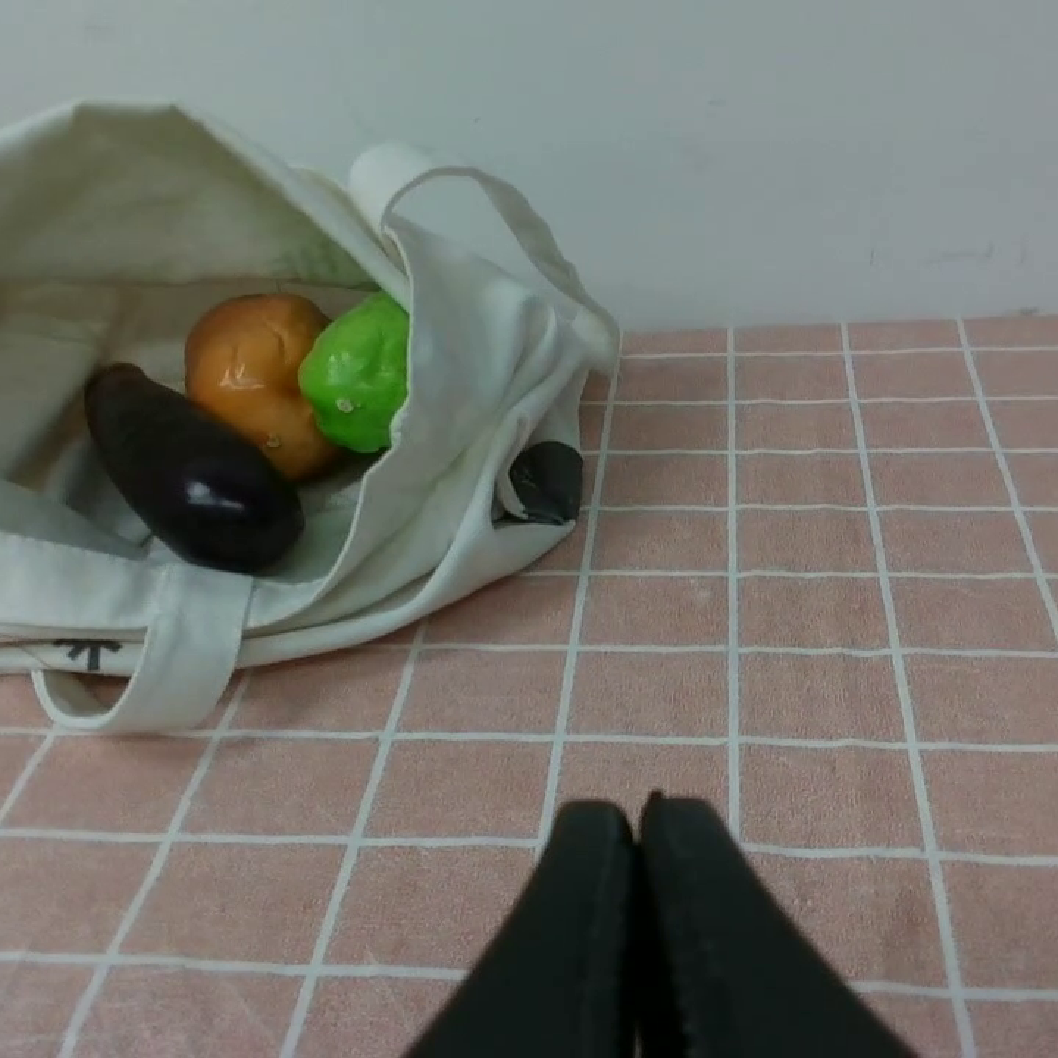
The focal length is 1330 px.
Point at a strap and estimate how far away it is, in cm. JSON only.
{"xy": [202, 600], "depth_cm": 36.3}
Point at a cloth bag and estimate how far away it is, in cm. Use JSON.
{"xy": [25, 262], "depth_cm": 44.8}
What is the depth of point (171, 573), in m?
0.367
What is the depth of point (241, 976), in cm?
29.8
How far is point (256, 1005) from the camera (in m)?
0.291
